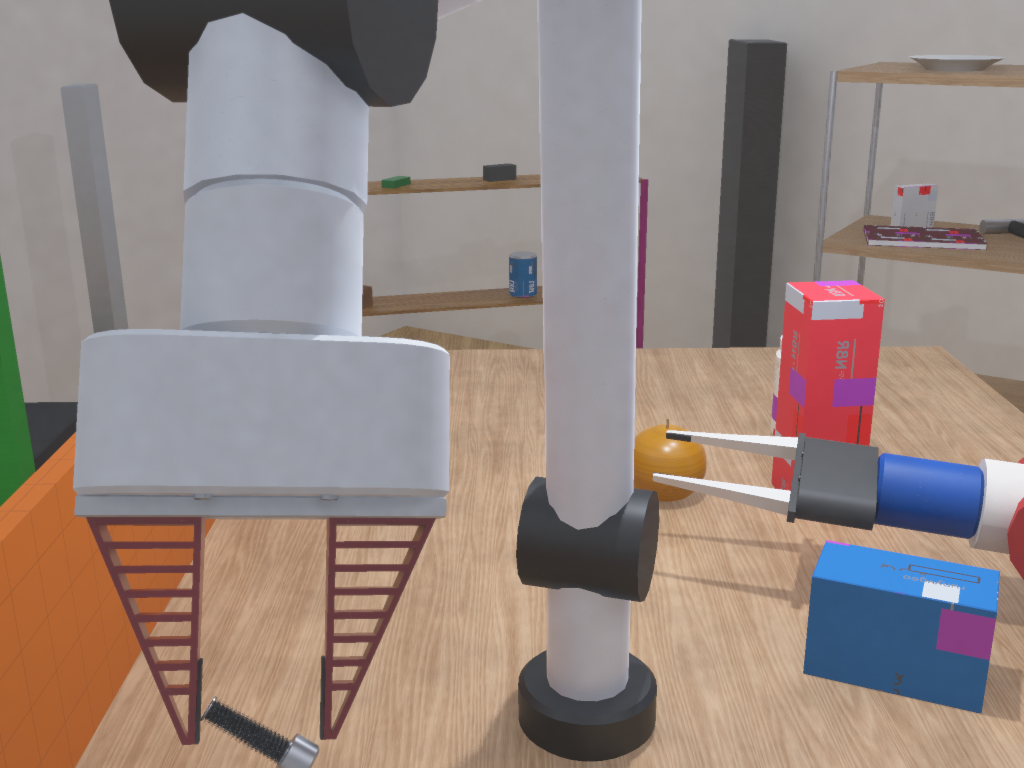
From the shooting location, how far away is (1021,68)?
6.436 ft

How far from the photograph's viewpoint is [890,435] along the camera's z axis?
1247mm

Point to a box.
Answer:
(902,624)

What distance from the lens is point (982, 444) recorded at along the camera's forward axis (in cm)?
122.0

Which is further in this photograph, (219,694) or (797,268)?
(797,268)

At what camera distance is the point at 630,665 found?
0.761 meters

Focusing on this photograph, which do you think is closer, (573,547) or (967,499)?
(573,547)

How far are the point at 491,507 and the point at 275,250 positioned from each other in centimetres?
78.8

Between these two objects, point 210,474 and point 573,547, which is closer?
point 210,474

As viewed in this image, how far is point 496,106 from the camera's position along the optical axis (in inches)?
169.32

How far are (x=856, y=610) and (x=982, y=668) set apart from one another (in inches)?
3.48

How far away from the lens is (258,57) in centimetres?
31.5

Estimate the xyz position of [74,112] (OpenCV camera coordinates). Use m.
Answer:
(-0.952, -0.591, 2.415)

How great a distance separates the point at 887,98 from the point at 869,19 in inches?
9.90

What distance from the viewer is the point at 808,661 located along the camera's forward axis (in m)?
0.805

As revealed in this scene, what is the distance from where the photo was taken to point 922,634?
76.3 centimetres

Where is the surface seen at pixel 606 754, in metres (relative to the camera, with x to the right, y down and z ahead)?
(0.061, 0.238, 0.714)

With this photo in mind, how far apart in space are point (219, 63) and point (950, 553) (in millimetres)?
850
